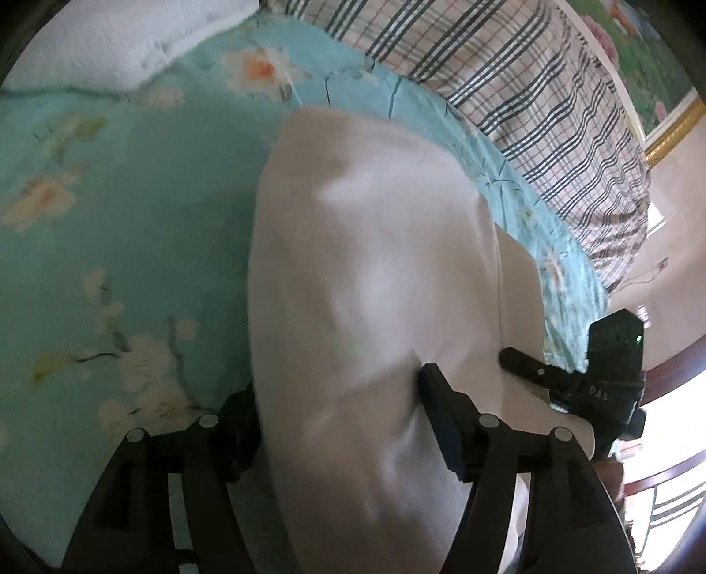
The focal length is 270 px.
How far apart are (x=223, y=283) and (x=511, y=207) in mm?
465

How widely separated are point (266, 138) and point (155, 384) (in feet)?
0.622

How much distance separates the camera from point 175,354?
10.7 cm

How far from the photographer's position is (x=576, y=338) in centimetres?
39.1

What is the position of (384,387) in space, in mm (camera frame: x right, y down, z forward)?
(15, 36, 103)

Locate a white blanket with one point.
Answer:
(124,40)

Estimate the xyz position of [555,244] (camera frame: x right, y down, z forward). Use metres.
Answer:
(0.452, -0.111, 0.457)

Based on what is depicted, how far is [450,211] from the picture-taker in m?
0.176

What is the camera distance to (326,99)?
0.788ft

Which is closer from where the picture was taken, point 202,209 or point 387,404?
point 387,404

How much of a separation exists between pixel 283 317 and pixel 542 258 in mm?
505

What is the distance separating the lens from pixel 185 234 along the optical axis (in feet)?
0.421

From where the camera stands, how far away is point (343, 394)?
9.2 centimetres

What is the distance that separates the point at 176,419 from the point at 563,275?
651 mm

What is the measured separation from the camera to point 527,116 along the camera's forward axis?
1.057 ft

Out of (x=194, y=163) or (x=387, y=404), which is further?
(x=194, y=163)

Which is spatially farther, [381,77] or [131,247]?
[381,77]

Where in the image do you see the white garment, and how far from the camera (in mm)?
[375,266], 119 mm

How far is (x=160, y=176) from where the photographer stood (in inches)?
5.01
